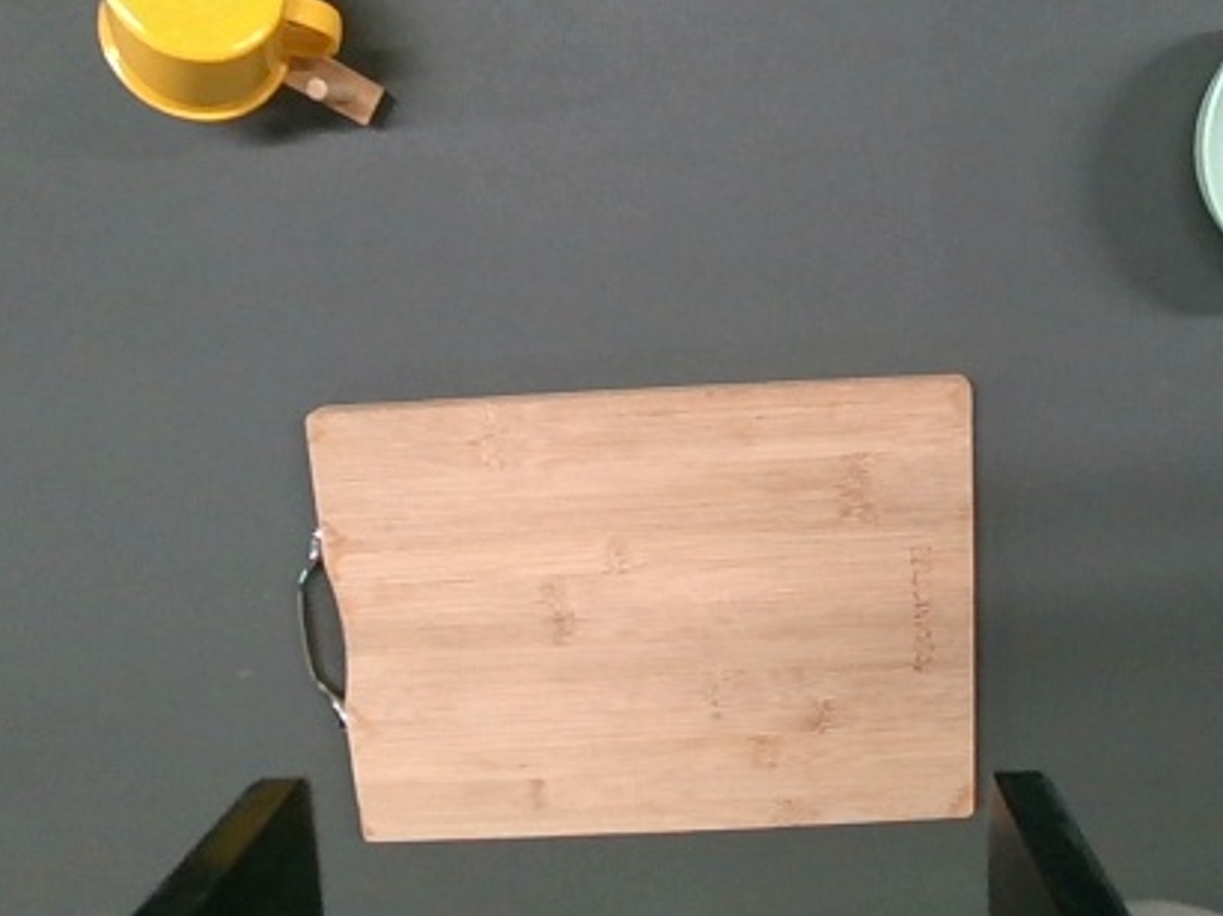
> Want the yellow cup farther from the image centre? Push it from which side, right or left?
Right.
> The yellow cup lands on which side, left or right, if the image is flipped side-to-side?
Right.
